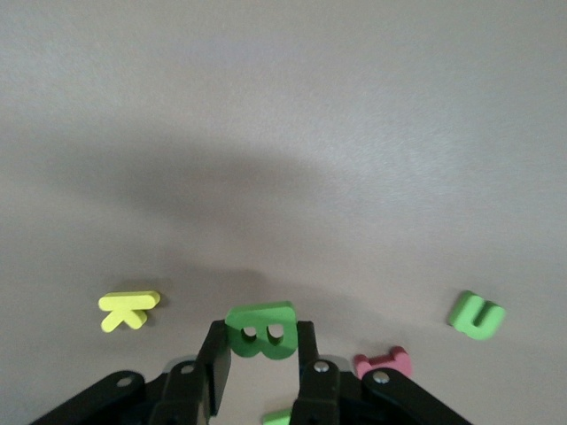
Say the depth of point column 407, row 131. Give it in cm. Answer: Maybe 19.0 cm.
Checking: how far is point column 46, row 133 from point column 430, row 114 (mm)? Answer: Estimated: 215 mm.
